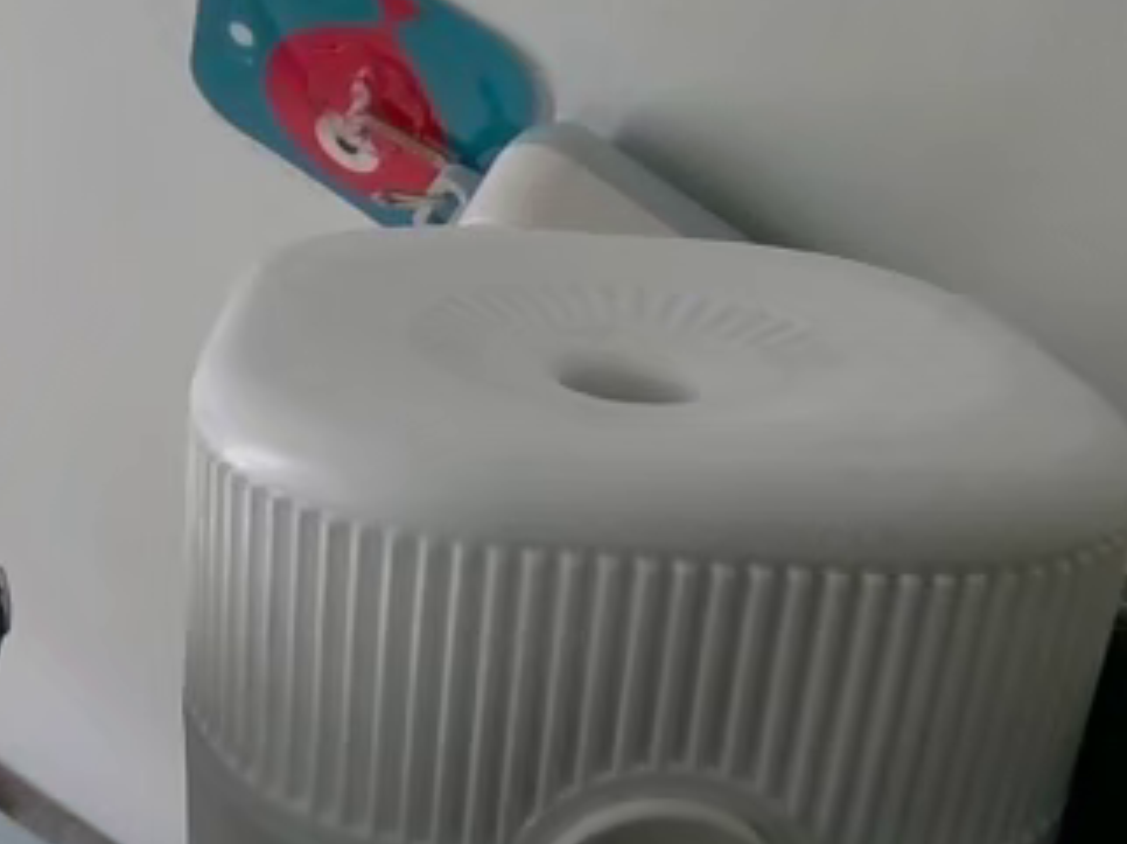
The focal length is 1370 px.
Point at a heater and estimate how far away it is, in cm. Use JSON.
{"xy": [645, 670], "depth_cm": 6.7}
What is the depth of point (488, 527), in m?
0.066
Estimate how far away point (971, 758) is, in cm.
7.1
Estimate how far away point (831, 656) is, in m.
0.068
